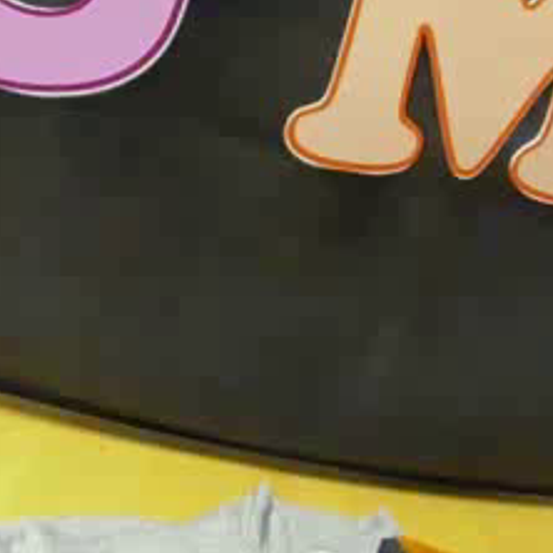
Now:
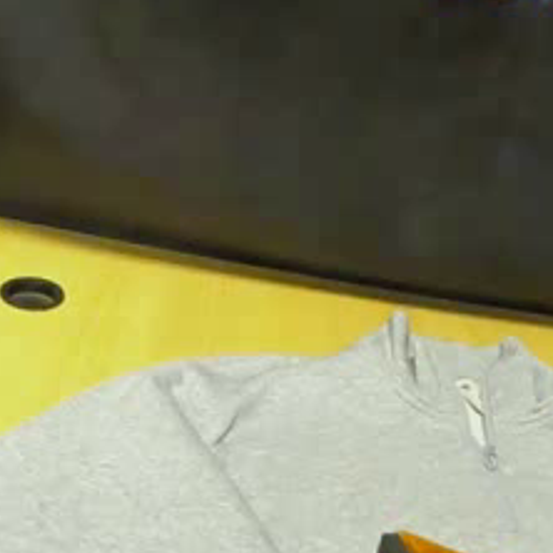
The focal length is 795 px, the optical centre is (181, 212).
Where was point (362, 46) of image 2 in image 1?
[239, 217]
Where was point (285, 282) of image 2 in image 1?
[158, 443]
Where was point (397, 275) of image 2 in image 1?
[273, 440]
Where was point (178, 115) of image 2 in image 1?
[53, 278]
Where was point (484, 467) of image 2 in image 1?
out of view
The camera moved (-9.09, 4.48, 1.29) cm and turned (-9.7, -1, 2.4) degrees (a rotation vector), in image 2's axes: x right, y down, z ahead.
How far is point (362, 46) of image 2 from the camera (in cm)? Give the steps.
Match in image 1: (239, 217)
Lens distortion: too large to triangulate
Depth by eye ≈ 59.6 cm
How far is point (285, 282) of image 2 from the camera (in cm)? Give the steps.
Match in image 1: (158, 443)
Lens distortion: too large to triangulate
Depth by eye ≈ 68.1 cm
